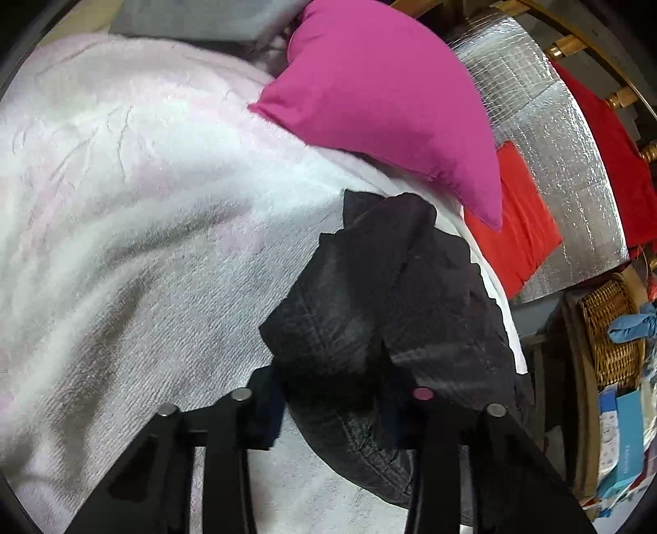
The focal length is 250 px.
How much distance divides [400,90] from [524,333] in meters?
1.19

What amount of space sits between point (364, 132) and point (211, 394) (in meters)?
0.26

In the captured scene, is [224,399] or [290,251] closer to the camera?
[224,399]

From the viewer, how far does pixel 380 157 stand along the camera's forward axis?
26.0 centimetres

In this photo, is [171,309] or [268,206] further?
[268,206]

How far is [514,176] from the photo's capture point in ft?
1.85

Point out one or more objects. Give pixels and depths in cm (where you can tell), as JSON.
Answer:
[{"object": "pink pillow", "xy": [381, 93], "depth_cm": 20.3}, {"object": "wicker basket", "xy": [608, 336]}, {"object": "black garment", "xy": [390, 295]}, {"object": "red cloth", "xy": [517, 218], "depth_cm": 57.7}, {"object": "white fluffy blanket", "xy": [143, 204], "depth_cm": 11.2}, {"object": "silver foil panel", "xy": [553, 134]}]

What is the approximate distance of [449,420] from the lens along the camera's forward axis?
6.2cm

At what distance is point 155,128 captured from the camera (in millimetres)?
130

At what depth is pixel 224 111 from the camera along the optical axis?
0.585 feet

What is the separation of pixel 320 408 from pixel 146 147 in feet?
0.64

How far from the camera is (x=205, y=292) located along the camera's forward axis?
12.3 cm

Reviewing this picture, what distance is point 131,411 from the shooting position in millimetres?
75

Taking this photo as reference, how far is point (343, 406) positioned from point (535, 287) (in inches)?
40.98

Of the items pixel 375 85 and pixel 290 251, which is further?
pixel 375 85

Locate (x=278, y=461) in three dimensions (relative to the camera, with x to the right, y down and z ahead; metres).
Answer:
(-0.027, 0.098, 0.110)

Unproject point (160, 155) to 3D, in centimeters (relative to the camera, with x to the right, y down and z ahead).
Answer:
(-11.3, -8.5, 12.7)

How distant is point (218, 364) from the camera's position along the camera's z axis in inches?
4.41
